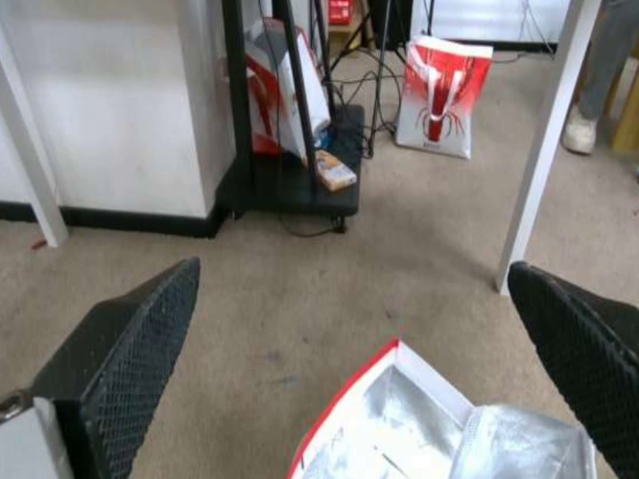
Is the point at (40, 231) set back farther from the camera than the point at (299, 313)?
Yep.

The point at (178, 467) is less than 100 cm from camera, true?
Yep.

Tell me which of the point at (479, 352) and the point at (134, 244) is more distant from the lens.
point at (134, 244)

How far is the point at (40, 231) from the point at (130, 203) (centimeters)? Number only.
29.4

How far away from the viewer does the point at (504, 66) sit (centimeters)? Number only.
240.6

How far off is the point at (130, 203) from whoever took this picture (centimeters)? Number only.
108.8

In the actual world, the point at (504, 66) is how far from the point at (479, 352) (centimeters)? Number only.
207.1

